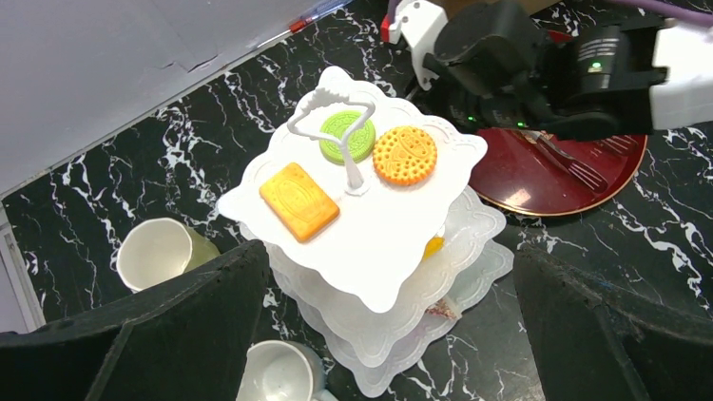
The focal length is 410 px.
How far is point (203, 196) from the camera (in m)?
0.59
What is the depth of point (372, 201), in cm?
30.2
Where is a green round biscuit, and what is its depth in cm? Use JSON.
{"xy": [362, 145], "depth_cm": 30.8}
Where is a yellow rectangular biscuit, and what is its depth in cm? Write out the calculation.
Pixel: (306, 210)
Opposite edges: (279, 217), (318, 186)
Apparent span = √((318 - 279)² + (217 - 186)²) = 50 px
Physical span ≈ 3.5 cm
Depth = focal length · physical span / apparent span = 410 · 3.5 / 50 = 28.7 cm
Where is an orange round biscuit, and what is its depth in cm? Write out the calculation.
Pixel: (404, 151)
Opposite edges: (373, 155), (436, 155)
Apparent span = 436 - 373 = 63 px
Physical span ≈ 4.7 cm
Depth = focal length · physical span / apparent span = 410 · 4.7 / 63 = 30.6 cm
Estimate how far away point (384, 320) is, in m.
0.38
